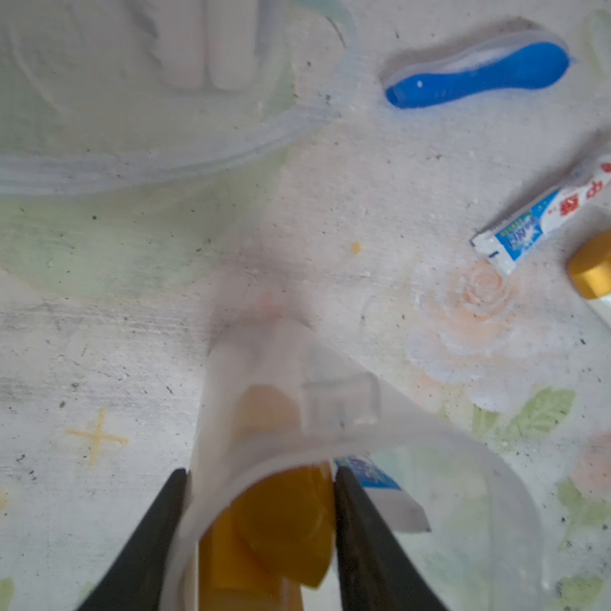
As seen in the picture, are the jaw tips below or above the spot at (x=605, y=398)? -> below
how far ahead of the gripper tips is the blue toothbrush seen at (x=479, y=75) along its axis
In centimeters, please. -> 15 centimeters
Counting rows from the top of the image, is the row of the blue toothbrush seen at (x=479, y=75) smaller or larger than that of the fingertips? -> smaller
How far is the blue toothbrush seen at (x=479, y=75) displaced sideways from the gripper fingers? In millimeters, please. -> right: 117 millimeters
